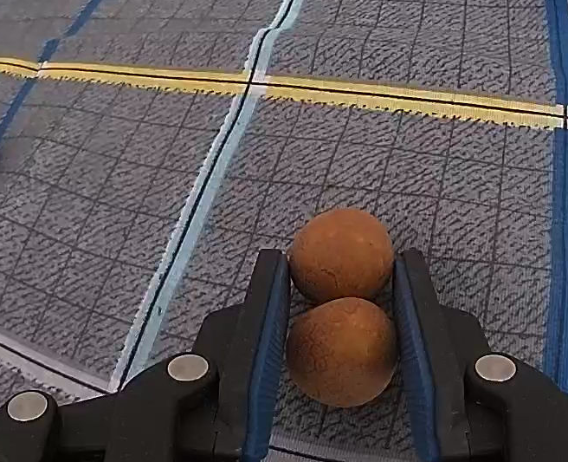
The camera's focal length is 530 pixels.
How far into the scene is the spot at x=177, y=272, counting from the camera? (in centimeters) 14.8 cm.
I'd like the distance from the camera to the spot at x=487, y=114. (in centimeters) 15.1 cm.
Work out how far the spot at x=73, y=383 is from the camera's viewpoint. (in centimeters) 13.7 cm.
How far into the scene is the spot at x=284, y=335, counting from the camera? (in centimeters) 10.5 cm.
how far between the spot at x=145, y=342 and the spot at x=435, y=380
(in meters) 0.084 m.
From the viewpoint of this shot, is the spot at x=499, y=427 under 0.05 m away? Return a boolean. False
